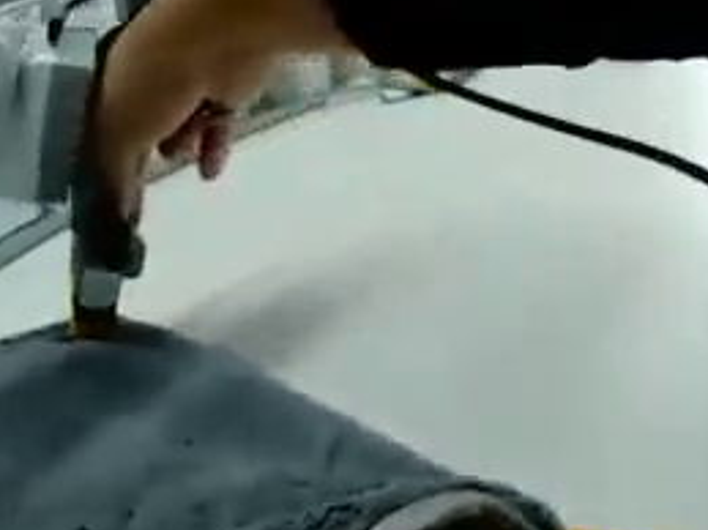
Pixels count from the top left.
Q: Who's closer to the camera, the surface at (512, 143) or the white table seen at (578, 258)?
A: The white table seen at (578, 258).
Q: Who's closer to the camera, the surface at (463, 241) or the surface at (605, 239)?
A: The surface at (605, 239).
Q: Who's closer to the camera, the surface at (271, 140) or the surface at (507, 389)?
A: The surface at (507, 389).
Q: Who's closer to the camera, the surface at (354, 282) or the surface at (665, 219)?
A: The surface at (665, 219).
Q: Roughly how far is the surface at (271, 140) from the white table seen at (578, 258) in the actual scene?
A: 95.7 cm.
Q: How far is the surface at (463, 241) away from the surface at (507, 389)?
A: 14.7 cm.
